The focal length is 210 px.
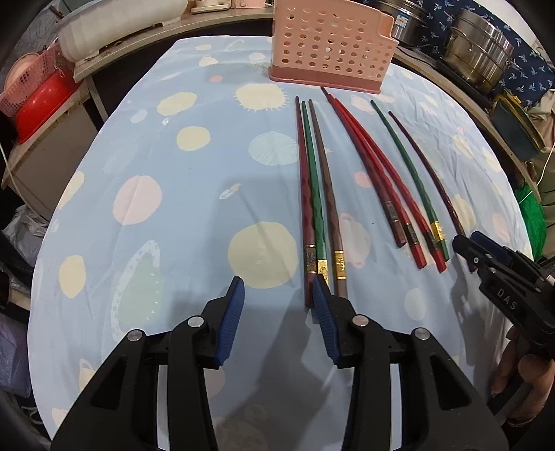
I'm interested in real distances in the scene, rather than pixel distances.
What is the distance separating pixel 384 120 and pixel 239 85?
7.89 inches

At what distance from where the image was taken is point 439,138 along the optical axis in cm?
23.8

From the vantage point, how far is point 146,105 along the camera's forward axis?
212 millimetres

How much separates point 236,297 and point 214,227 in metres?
0.061

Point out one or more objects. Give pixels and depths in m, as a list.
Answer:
- pink perforated holder (331, 45): 0.206 m
- blue spotted tablecloth (172, 194): 0.155 m

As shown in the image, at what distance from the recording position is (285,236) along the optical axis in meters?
0.149

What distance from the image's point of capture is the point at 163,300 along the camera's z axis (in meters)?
0.116

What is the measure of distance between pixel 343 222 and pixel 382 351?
113 mm

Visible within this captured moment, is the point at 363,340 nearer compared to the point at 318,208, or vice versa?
the point at 363,340

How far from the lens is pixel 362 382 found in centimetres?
4.6

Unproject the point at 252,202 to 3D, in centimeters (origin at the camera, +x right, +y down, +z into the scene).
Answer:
(-1.9, -1.7, 15.9)

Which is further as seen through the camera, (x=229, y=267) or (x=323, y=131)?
(x=323, y=131)

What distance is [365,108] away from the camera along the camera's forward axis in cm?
24.3

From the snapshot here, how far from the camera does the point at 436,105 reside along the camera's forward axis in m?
0.299

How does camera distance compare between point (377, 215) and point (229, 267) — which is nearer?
point (229, 267)

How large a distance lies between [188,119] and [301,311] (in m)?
0.218

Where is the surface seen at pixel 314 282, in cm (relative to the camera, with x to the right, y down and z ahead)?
(2.1, 3.3, 12.0)

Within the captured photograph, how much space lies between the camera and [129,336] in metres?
0.061
